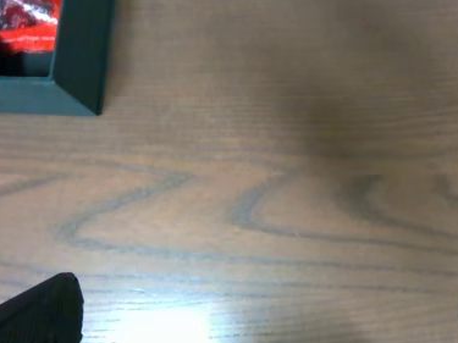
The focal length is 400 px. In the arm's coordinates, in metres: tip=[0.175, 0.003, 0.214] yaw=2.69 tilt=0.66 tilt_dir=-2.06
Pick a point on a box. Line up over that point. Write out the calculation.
Box: at (47, 82)
Spot straight below the gripper: (260, 267)
Gap right in the picture ~ -0.136 m
Gap up in the picture ~ 0.116 m
Picture right, in the arm's axes = (cos(yaw), sin(yaw)) = (cos(2.69), sin(2.69)) = (-0.900, 0.436)
Picture up, in the arm's axes = (-sin(yaw), cos(yaw)) = (-0.436, -0.900)
Move = gap right * picture right + gap up * picture up = -0.136 * (-0.900, 0.436) + 0.116 * (-0.436, -0.900) = (0.072, -0.164) m
Target = tip + move = (0.175, 0.003) + (0.072, -0.164) = (0.247, -0.161) m
Distance to move = sqrt(0.072**2 + (-0.164)**2) = 0.179 m
Lined up to begin with (within 0.02 m)? 0.179 >= 0.02, so no
